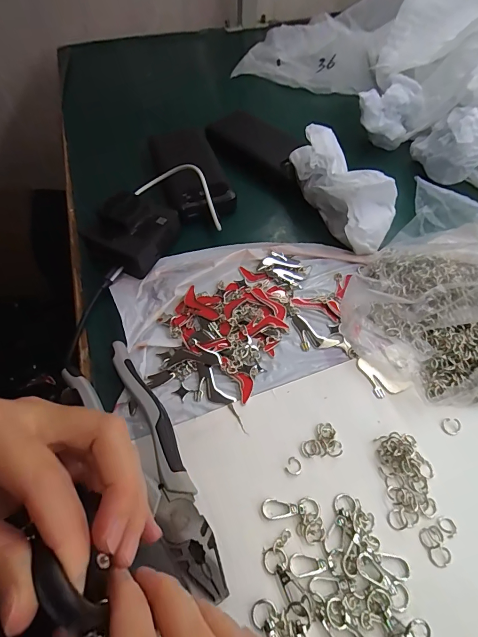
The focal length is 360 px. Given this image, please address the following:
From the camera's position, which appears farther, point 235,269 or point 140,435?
point 235,269

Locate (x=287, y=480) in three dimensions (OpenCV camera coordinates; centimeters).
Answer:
(3.6, 11.9, 26.8)

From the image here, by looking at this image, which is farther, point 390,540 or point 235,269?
point 235,269

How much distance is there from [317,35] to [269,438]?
647mm

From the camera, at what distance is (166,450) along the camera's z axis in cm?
26.4

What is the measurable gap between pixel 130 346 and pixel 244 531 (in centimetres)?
17.2

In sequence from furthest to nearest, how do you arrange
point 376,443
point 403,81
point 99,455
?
point 403,81, point 376,443, point 99,455

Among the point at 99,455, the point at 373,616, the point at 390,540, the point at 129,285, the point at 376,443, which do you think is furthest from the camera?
the point at 129,285

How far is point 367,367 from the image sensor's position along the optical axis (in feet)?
1.04

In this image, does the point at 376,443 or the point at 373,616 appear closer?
the point at 373,616

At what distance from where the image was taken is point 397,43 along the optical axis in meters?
0.49

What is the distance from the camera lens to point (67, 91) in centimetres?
75.3

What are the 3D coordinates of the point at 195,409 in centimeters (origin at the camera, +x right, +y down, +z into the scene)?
(-3.6, 7.5, 30.0)

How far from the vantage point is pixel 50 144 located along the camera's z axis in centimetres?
96.0

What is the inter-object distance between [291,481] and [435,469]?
0.356ft

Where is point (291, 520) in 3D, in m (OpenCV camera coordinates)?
(0.037, 0.139, 0.252)

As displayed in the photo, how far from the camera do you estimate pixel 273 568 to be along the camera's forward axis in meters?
0.24

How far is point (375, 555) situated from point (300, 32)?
727 millimetres

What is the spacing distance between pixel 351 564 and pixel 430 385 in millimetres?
151

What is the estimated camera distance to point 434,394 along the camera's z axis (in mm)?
301

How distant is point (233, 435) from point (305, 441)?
5.6 cm

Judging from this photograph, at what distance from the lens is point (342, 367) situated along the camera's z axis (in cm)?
31.9

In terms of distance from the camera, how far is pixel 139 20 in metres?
0.87
